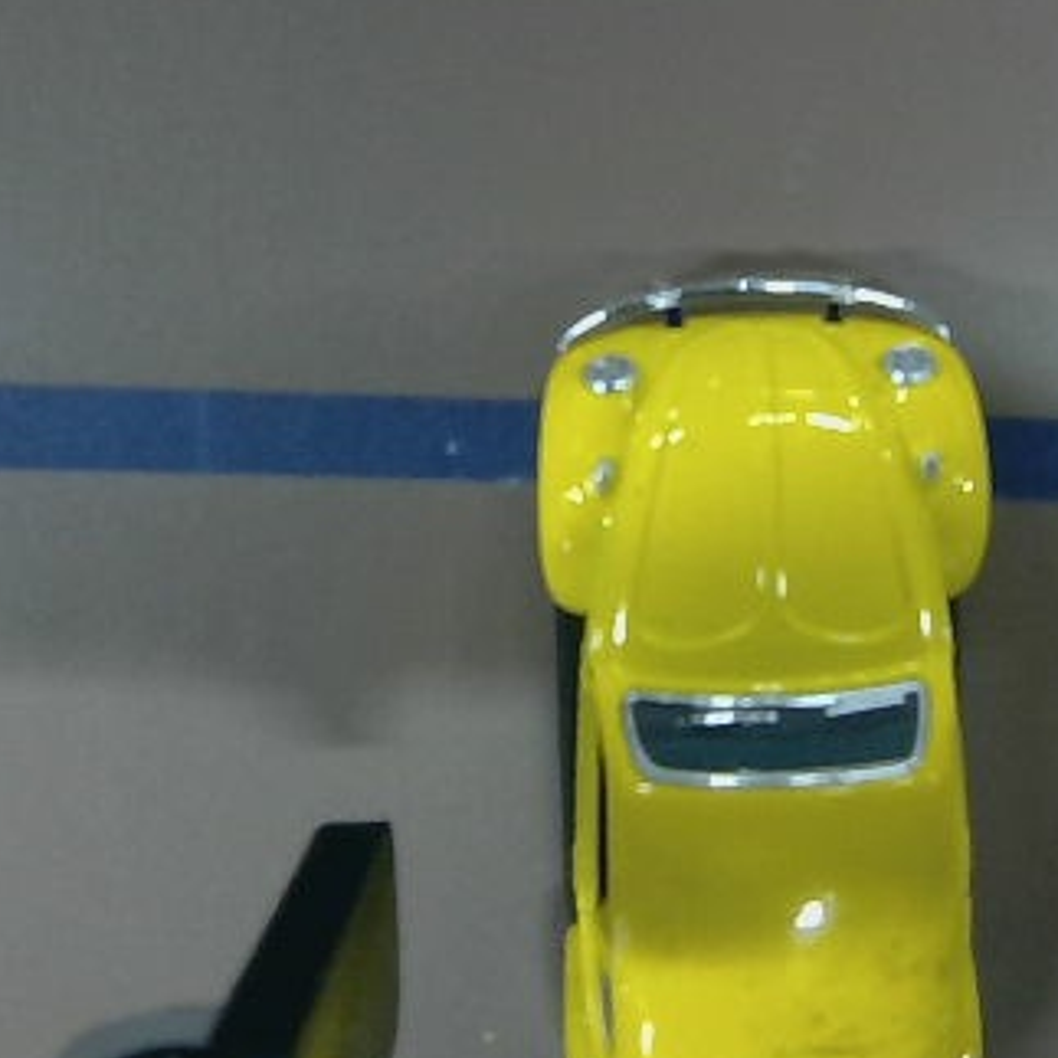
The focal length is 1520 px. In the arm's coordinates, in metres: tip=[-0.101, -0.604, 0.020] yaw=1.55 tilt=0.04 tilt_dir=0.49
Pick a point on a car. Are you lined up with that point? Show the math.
Car: at (764, 486)
Spot straight below the gripper: (807, 870)
Offset right in the image ≈ -0.005 m
Offset up in the image ≈ 0.044 m
Image right, in the arm's axes = (cos(yaw), sin(yaw)) = (cos(1.55), sin(1.55)) = (0.021, 1.000)
Image up, in the arm's axes = (-sin(yaw), cos(yaw)) = (-1.000, 0.021)
Move = offset right * image right + offset up * image up = -0.005 * (0.021, 1.000) + 0.044 * (-1.000, 0.021) = (-0.044, -0.004) m
Target = tip + move = (-0.101, -0.604) + (-0.044, -0.004) = (-0.145, -0.608) m
Length of the move = sqrt((-0.044)^2 + (-0.004)^2) = 0.044 m
Lined up (within 0.02 m)? 0.044 >= 0.02, so no
